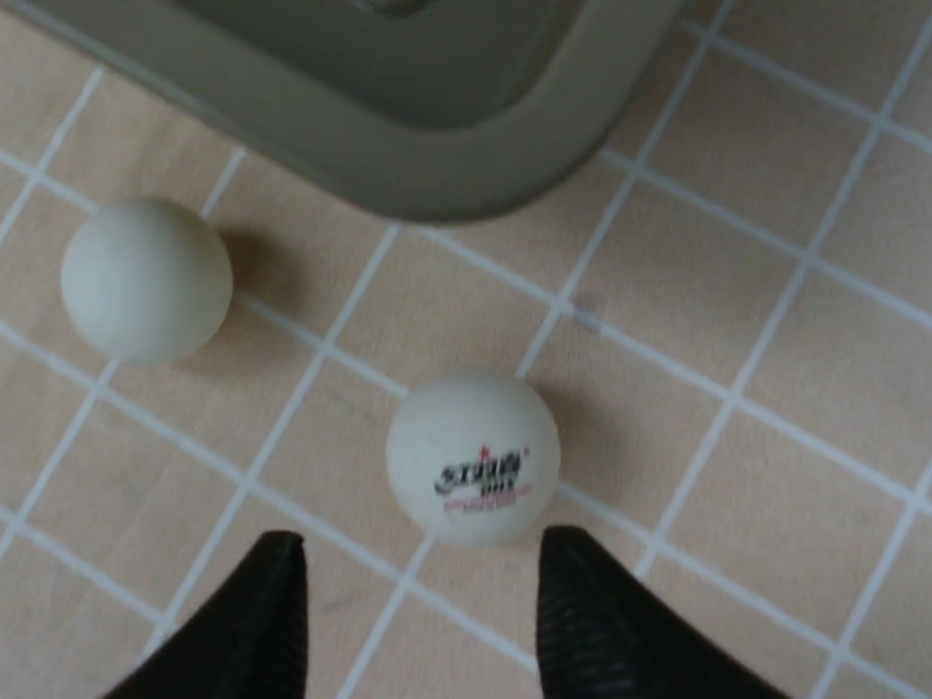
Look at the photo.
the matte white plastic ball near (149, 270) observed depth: 0.201 m
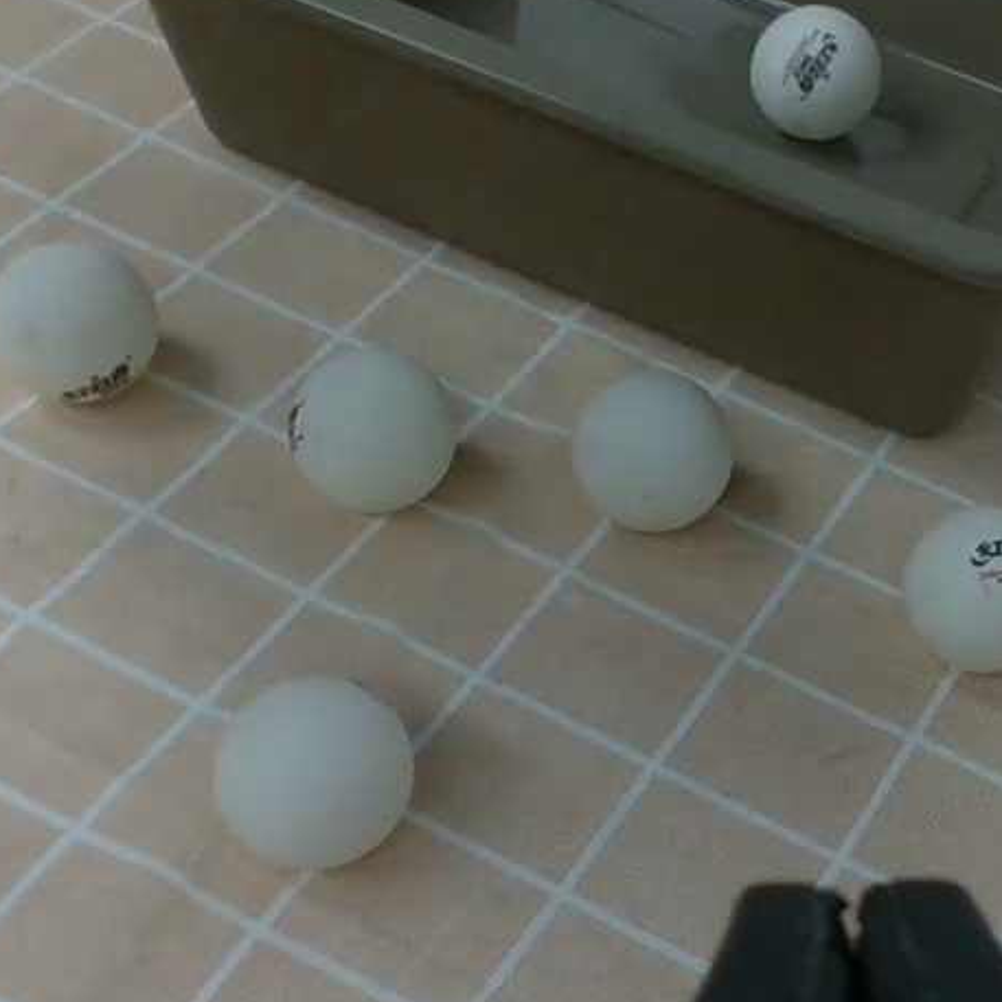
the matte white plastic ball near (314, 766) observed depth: 0.401 m
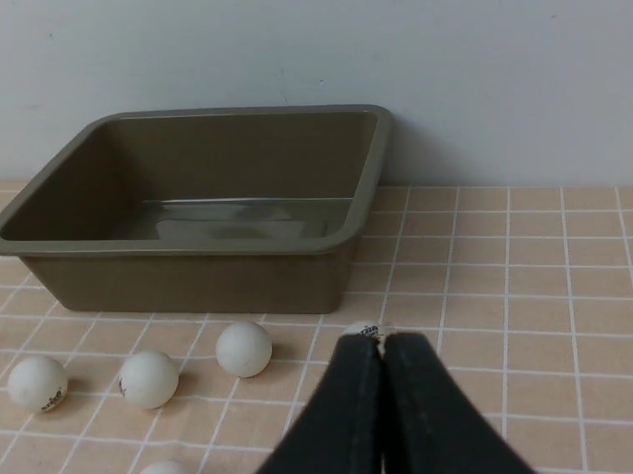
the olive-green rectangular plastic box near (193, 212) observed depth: 0.755 m
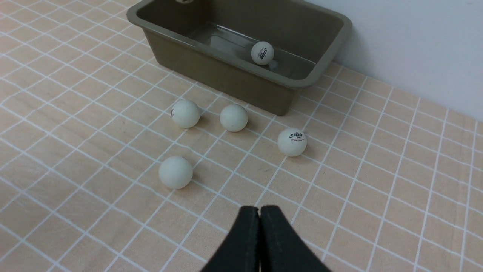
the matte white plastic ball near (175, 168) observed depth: 0.401 m
